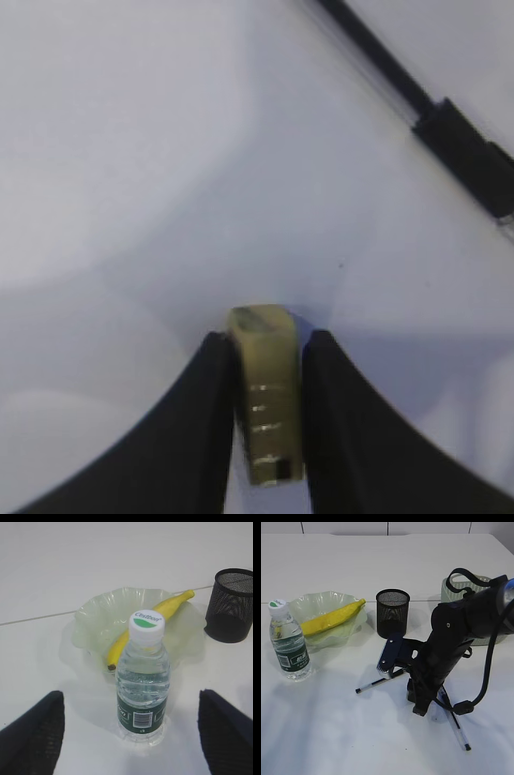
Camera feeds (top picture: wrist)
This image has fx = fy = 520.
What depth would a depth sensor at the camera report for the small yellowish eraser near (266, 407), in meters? 0.105
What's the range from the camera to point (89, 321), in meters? 0.120
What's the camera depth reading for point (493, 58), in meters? 0.122
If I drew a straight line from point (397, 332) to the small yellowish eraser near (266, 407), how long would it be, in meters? 0.042
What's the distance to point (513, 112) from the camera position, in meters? 0.125
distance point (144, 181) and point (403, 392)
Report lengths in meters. 0.081
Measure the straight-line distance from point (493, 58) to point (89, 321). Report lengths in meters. 0.112
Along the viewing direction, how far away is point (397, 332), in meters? 0.129
